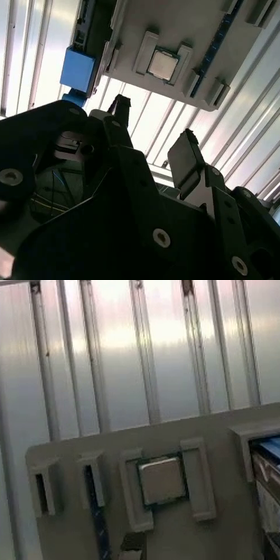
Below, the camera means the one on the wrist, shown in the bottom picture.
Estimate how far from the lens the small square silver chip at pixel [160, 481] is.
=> 33.0 centimeters.
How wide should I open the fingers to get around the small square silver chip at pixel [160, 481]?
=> 3.2 centimeters.
